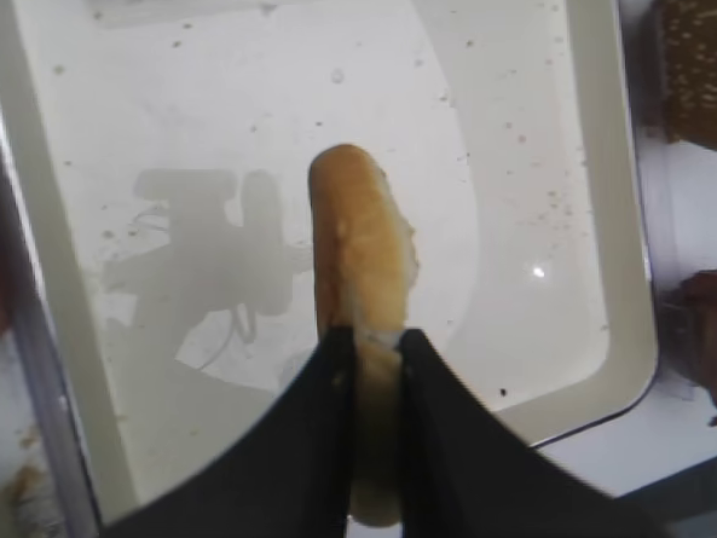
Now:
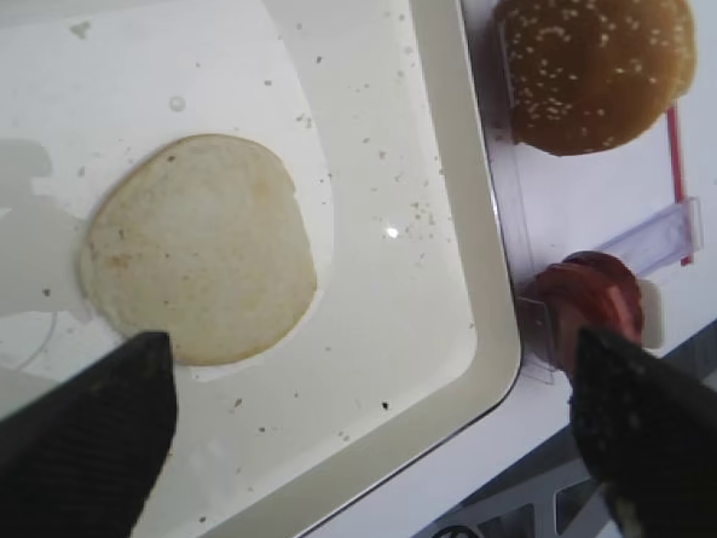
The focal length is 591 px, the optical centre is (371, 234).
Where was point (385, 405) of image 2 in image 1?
[503, 391]
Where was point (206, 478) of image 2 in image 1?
hidden
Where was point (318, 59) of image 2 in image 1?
[468, 43]
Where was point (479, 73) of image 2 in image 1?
[631, 62]
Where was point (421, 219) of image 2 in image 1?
[557, 208]
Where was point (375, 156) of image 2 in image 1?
[514, 140]
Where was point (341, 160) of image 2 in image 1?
[480, 141]
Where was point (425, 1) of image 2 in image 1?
out of view
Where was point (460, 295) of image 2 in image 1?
[594, 293]
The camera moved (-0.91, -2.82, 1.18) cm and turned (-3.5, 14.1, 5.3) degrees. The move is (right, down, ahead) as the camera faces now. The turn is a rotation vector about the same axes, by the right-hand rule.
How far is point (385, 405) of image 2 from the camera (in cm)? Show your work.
In image 1: (503, 391)
Lens distortion: small
With the camera's turn undone = (503, 391) rotated by (3.5, -14.1, -5.3) degrees = (366, 344)
Parallax in y = 344 - 405 = -61 px
Pixels from centre = 344 - 234 = 110 px
Depth = (focal length * move down - pixels from centre * move ahead) / parallax = (591 * (-2.82) - 110 * 1.18) / (-61) = (-1666.62 - 129.8) / (-61) = -1796.42 / (-61) = 29.4 cm
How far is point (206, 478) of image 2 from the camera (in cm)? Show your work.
In image 1: hidden, so can't triangulate
Depth by eye: about 24.9 cm
